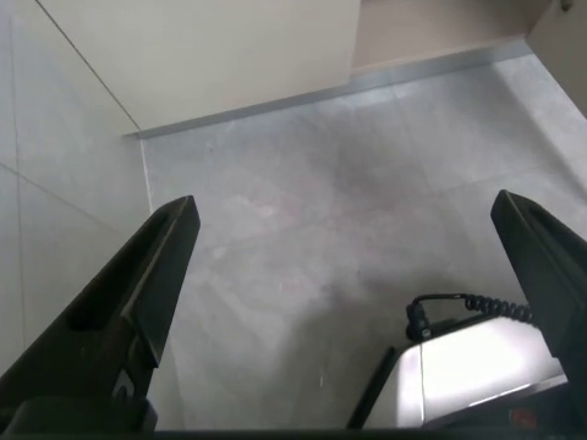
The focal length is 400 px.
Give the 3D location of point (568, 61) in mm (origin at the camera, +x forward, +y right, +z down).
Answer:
(674, 487, -281)

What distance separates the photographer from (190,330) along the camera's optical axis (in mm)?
725

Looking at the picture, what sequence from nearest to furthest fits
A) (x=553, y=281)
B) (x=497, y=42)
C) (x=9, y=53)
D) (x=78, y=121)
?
(x=553, y=281)
(x=9, y=53)
(x=78, y=121)
(x=497, y=42)

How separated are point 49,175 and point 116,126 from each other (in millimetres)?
260

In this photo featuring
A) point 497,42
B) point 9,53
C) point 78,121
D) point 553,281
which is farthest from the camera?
point 497,42

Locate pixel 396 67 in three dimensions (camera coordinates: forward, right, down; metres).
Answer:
(0.748, 0.198, -0.289)

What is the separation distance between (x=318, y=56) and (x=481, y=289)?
1.673 feet

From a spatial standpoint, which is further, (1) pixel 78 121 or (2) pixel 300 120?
(2) pixel 300 120

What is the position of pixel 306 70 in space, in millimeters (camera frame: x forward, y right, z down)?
(681, 24, -255)

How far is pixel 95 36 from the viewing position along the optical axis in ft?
1.672

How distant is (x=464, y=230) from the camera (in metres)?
0.761

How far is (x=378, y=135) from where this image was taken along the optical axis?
831mm

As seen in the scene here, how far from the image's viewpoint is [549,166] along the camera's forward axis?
0.795 m

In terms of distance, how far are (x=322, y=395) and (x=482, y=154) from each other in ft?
1.879

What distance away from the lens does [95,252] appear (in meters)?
0.526

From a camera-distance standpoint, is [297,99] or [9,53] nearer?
[9,53]

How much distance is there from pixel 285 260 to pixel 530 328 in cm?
42.4

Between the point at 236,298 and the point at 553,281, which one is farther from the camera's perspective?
the point at 236,298

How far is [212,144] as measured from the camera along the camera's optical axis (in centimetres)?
83.3

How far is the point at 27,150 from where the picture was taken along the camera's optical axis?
428 millimetres

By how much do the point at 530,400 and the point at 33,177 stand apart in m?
0.599

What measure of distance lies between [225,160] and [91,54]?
1.078 feet

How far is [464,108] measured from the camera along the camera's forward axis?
0.843m
